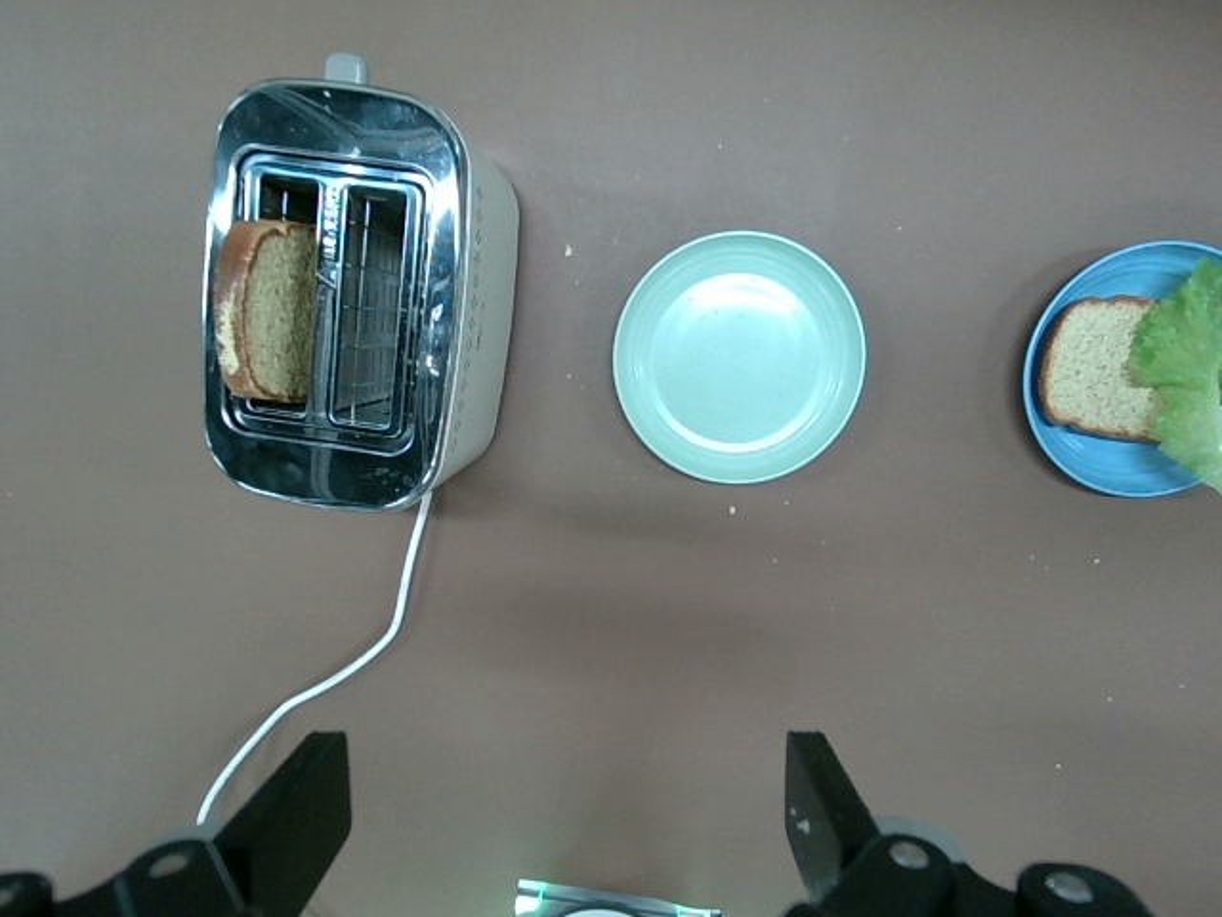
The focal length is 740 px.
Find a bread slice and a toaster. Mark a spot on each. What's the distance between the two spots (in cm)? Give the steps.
Bread slice: pixel (264, 281), depth ≈ 41.0 cm
Toaster: pixel (409, 209), depth ≈ 42.1 cm
Difference in the image plane ≈ 9.0 cm
Depth difference = 42.1 − 41.0 = 1.1 cm
Straight-line distance = √(difference in the image plane² + depth difference²) = √(9.0² + 1.1²) = 9.1 cm
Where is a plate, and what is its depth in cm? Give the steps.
Pixel: (739, 335)
Edge pixels: (613, 357), (865, 357)
Size in pixels = 865 − 613 = 252 px
Actual size ≈ 19.8 cm
Depth = focal length × actual size / size in pixels = 740 × 19.8 / 252 = 58.1 cm
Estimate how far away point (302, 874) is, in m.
0.128
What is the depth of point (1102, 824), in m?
0.668
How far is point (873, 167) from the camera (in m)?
0.575
